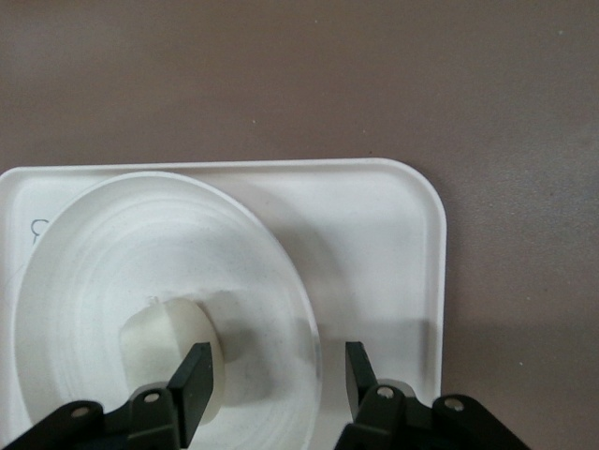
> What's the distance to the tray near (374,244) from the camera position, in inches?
7.2
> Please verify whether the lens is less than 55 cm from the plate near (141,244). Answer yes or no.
yes
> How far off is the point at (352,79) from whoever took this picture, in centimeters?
19.2
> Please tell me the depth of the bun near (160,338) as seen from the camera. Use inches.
7.2
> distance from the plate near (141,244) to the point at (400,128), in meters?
0.165
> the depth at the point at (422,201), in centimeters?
17.6
